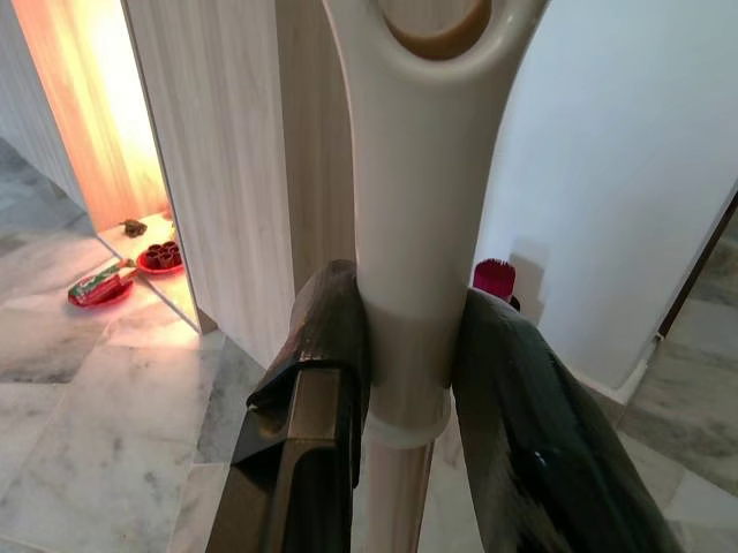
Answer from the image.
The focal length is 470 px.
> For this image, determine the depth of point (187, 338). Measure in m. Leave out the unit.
1.16
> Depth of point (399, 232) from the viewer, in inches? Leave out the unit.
3
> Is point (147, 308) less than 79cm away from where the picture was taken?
no
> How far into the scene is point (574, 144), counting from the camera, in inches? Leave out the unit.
32
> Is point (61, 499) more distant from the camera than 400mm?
yes
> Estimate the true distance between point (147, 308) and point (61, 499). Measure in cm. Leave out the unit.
51
